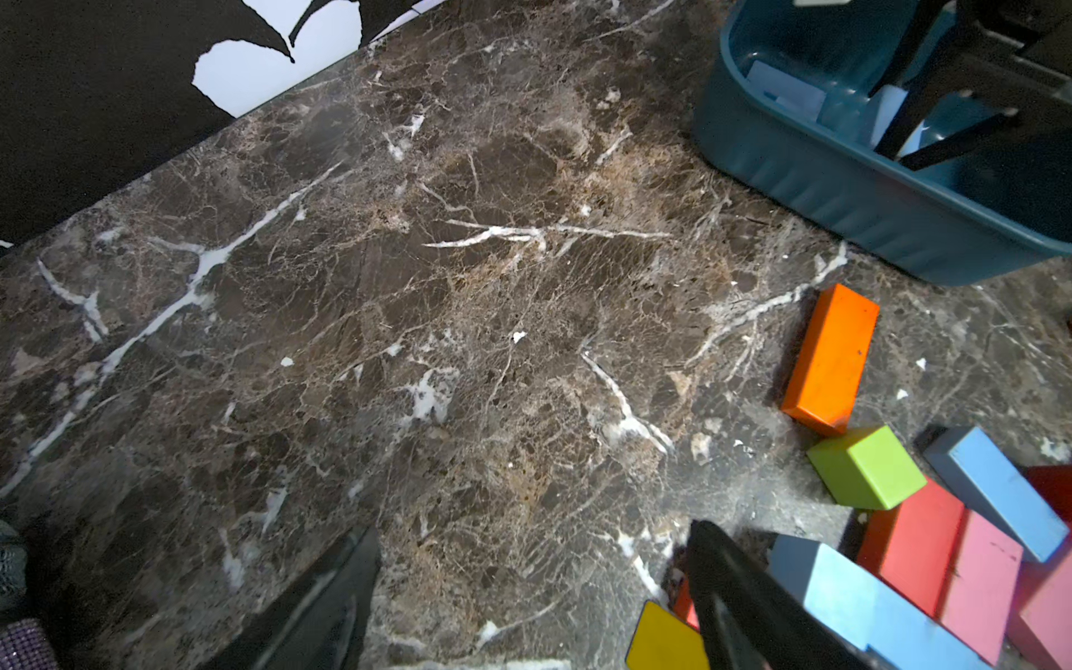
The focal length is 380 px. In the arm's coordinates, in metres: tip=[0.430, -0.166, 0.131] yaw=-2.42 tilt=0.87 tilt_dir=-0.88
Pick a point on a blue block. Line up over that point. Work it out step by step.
Blue block: pixel (835, 589)
Going straight down, the gripper lands at: (519, 514)
Error right in the image ≈ 0.142 m
Error up in the image ≈ -0.029 m
Image right, in the arm's axes = (cos(yaw), sin(yaw)) = (cos(-2.42), sin(-2.42)) = (-0.751, -0.661)
Image up, in the arm's axes = (-sin(yaw), cos(yaw)) = (0.661, -0.751)
Move = error right × image right + error up × image up = 0.142 × (-0.751, -0.661) + (-0.029) × (0.661, -0.751) = (-0.126, -0.072) m
Target = tip + move = (0.430, -0.166) + (-0.126, -0.072) = (0.304, -0.238) m
Length of the move = √((-0.126)² + (-0.072)²) = 0.145 m
Already lined up (within 0.02 m)? 0.145 ≥ 0.02, so no
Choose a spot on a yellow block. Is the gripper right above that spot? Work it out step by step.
Yellow block: pixel (668, 645)
Going straight down, the gripper lands at: (519, 514)
Error right in the image ≈ 0.069 m
Error up in the image ≈ -0.052 m
Image right, in the arm's axes = (cos(yaw), sin(yaw)) = (cos(-2.42), sin(-2.42)) = (-0.751, -0.661)
Image up, in the arm's axes = (-sin(yaw), cos(yaw)) = (0.661, -0.751)
Move = error right × image right + error up × image up = 0.069 × (-0.751, -0.661) + (-0.052) × (0.661, -0.751) = (-0.086, -0.007) m
Target = tip + move = (0.430, -0.166) + (-0.086, -0.007) = (0.344, -0.173) m
Length of the move = √((-0.086)² + (-0.007)²) = 0.086 m
Lined up (within 0.02 m)? 0.086 ≥ 0.02, so no
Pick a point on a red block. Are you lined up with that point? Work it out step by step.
Red block: pixel (906, 552)
Going straight down, the gripper lands at: (519, 514)
Error right in the image ≈ 0.195 m
Error up in the image ≈ -0.017 m
Image right, in the arm's axes = (cos(yaw), sin(yaw)) = (cos(-2.42), sin(-2.42)) = (-0.751, -0.661)
Image up, in the arm's axes = (-sin(yaw), cos(yaw)) = (0.661, -0.751)
Move = error right × image right + error up × image up = 0.195 × (-0.751, -0.661) + (-0.017) × (0.661, -0.751) = (-0.158, -0.116) m
Target = tip + move = (0.430, -0.166) + (-0.158, -0.116) = (0.272, -0.282) m
Length of the move = √((-0.158)² + (-0.116)²) = 0.196 m
Lined up (within 0.02 m)? 0.196 ≥ 0.02, so no
